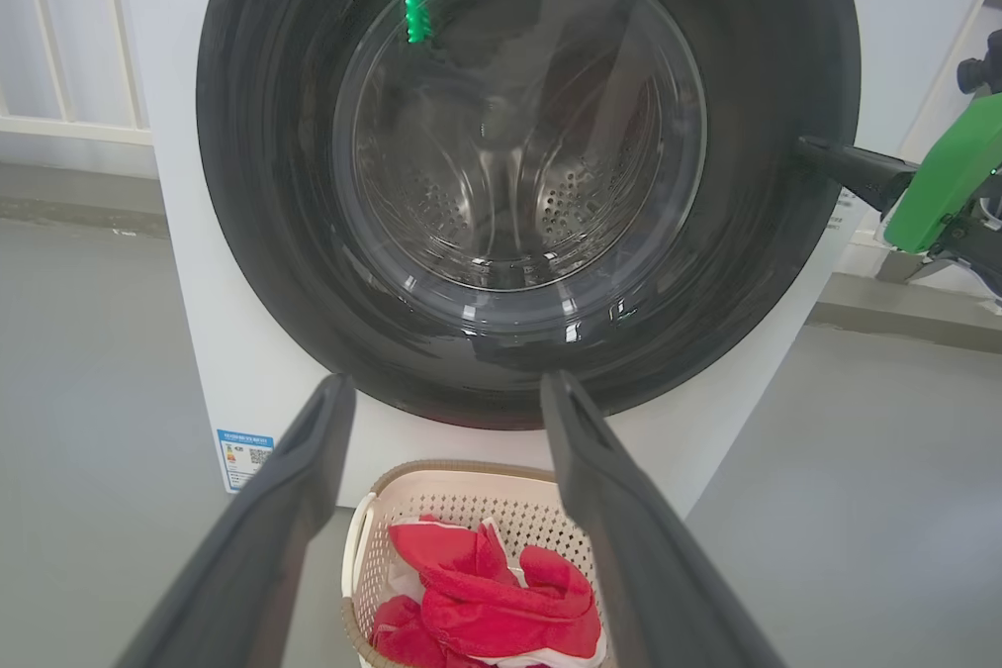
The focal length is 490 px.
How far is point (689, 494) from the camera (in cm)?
58.9
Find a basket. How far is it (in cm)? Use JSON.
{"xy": [447, 470], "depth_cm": 56.9}
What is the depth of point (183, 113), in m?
0.381
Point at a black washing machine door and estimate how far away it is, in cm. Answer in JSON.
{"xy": [290, 208], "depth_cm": 39.8}
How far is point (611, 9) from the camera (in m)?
0.330
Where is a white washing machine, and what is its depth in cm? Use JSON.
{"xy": [185, 254], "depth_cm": 44.9}
